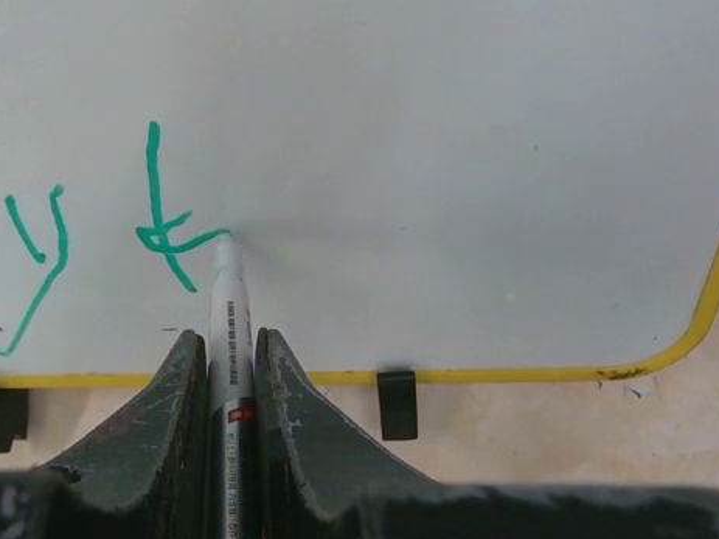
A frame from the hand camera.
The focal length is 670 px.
Operator: How far is the spot at (106, 319) located from the marker at (225, 317)?
Options: 10.1cm | 18.7cm
Robot: 10.1cm
Operator: How far is the spot at (393, 132) located from the spot at (235, 64)?
Options: 4.7cm | 2.3cm | 3.3cm | 6.6cm
Robot: 4.7cm
Operator: How far is the spot at (17, 271) located from the spot at (600, 368)?
Options: 20.0cm | 12.7cm
Robot: 20.0cm
